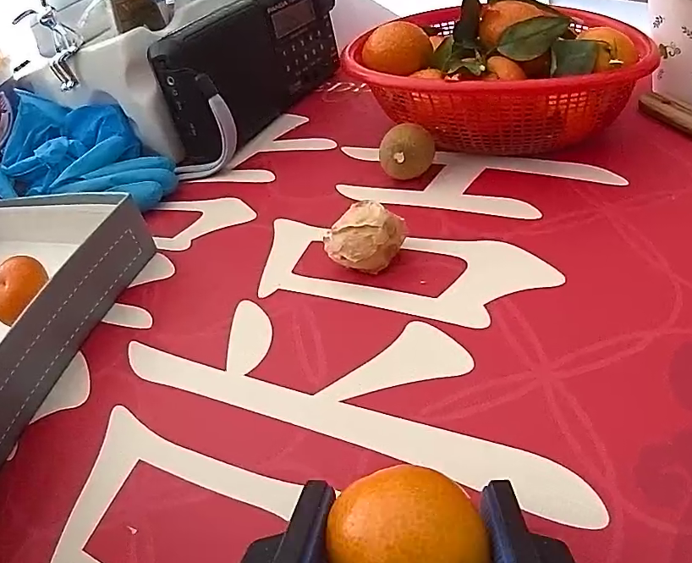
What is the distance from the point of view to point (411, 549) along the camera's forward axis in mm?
86

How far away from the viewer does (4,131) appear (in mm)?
330

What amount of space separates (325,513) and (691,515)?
95 mm

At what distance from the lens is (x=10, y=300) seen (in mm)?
216

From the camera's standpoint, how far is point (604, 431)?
0.423ft

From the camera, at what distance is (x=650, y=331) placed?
15.0 centimetres

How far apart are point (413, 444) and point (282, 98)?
0.272 m

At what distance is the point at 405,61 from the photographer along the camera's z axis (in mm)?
254

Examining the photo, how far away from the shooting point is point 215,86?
11.25 inches

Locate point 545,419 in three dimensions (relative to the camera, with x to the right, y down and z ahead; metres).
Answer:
(0.057, 0.039, 0.137)

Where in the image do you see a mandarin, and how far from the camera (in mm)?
(409, 551), 86 mm

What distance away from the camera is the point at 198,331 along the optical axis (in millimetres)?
201

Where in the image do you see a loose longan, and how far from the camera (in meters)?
(405, 149), 0.232 meters

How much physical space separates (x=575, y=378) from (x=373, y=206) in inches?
3.74

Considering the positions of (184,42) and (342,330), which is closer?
(342,330)

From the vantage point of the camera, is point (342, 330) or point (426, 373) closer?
point (426, 373)

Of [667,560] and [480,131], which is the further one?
[480,131]

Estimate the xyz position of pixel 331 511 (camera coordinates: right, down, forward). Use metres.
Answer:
(-0.004, 0.047, 0.100)

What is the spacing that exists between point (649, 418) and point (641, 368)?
19mm
